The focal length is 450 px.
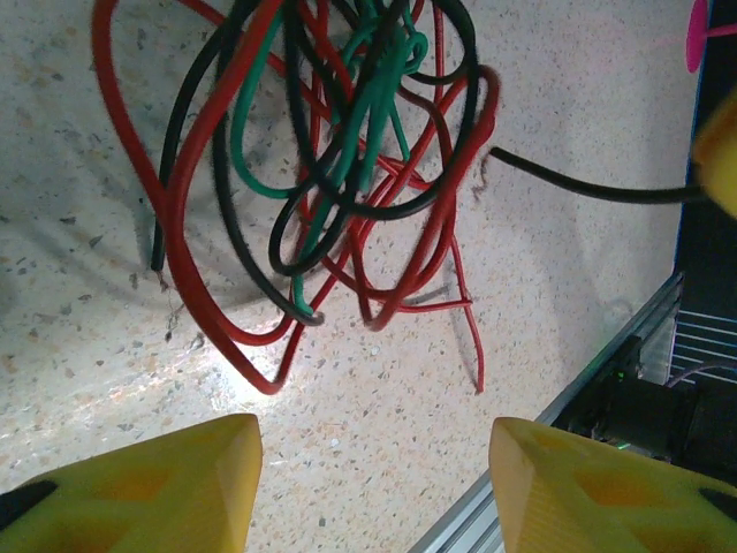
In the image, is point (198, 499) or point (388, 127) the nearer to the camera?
point (198, 499)

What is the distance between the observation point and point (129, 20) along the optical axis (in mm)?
110

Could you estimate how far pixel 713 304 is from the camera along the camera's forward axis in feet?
2.05

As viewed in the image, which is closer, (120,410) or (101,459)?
(101,459)

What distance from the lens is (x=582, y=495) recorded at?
63 millimetres

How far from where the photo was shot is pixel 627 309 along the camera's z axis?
1.543ft

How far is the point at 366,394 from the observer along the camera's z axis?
19.6cm

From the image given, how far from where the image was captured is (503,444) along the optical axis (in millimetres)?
84

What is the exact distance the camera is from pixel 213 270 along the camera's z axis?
13.6 cm

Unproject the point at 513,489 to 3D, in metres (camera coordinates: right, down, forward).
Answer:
(0.026, 0.038, 0.080)

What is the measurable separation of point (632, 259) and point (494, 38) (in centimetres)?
32.8

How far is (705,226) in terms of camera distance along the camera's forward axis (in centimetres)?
60.7

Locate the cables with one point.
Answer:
(351,161)

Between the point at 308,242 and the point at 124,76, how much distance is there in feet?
0.22

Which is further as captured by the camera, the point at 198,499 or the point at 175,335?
the point at 175,335

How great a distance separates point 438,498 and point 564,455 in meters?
0.21

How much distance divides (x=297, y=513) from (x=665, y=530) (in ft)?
0.50

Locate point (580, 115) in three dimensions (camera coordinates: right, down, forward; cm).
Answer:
(14.6, -11.0, 30.6)
